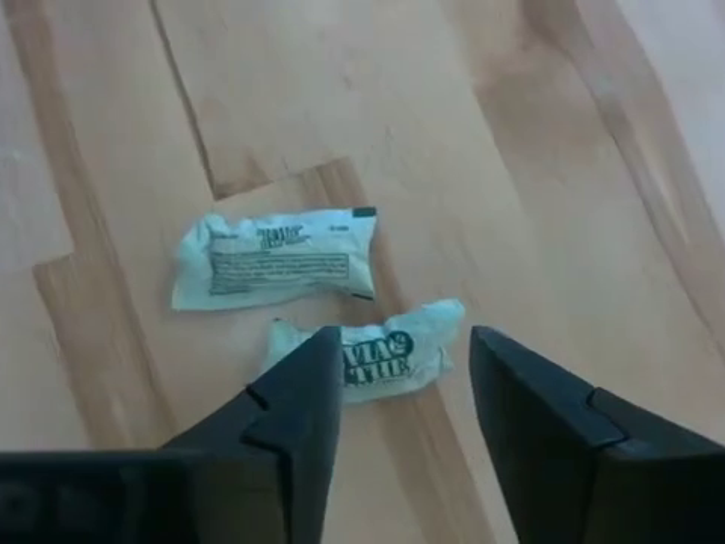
Range to the point at x=681, y=383, in inches? 5.6
How far is the point at x=156, y=142 from where the picture was taken, in inches? 5.9
Find which of the point at x=348, y=355 and the point at x=710, y=130 lies farther from the camera. point at x=710, y=130
I need the actual distance from the point at x=156, y=142 to the point at x=144, y=271, not the on-screen one. Give it in inches. 1.6
